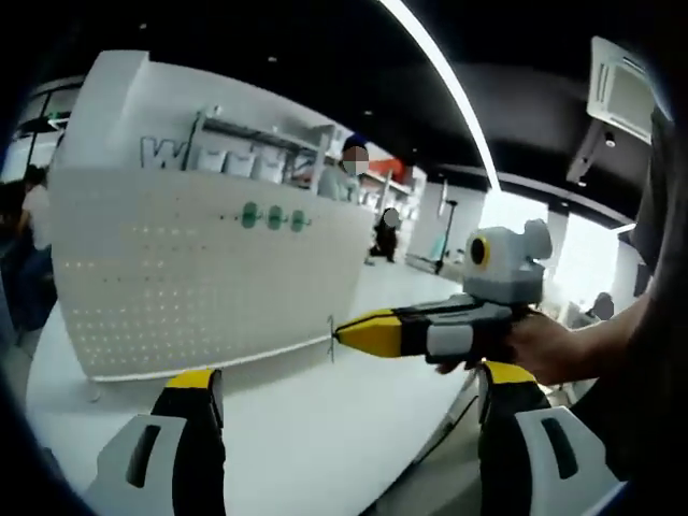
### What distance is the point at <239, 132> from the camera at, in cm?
Depth: 207.4 cm.

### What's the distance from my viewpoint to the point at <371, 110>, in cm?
I'd say 286.4 cm.

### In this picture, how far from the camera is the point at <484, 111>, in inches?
I'd estimate 84.7 in.

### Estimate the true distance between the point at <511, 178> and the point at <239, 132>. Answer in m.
Roughly 5.012 m.

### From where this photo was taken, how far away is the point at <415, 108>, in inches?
It's 103.2 in away.

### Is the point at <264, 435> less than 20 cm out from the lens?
no

